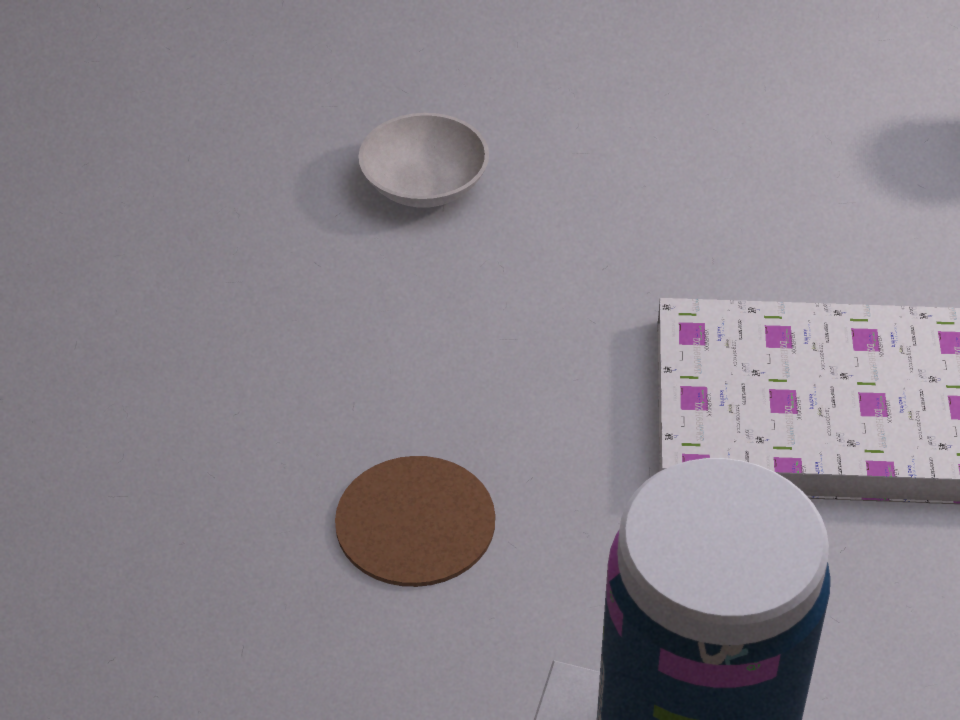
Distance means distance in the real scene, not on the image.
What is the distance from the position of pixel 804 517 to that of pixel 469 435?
1.841 ft

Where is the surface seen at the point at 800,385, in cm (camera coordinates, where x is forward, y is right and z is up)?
(114.8, 19.7, -1.6)

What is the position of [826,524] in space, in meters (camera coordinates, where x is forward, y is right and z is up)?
(1.105, 0.205, -0.097)

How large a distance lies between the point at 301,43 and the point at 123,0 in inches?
6.03

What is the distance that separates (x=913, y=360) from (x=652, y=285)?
7.14 inches

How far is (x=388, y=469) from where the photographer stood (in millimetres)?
1131

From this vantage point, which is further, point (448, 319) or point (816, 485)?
point (448, 319)

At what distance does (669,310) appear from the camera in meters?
1.193

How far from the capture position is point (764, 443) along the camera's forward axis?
1117mm

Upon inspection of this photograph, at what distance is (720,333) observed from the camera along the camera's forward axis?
1179 mm

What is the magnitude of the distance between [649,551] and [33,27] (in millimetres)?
983

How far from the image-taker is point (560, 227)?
128.1cm

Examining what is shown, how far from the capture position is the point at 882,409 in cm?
113.5

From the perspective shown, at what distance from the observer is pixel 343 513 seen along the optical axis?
43.64 inches

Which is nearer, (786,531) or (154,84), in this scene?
(786,531)

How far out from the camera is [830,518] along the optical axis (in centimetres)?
110.8

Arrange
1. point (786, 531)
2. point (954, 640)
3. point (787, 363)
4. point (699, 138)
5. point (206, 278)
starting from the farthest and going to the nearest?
point (699, 138) > point (206, 278) > point (787, 363) > point (954, 640) > point (786, 531)
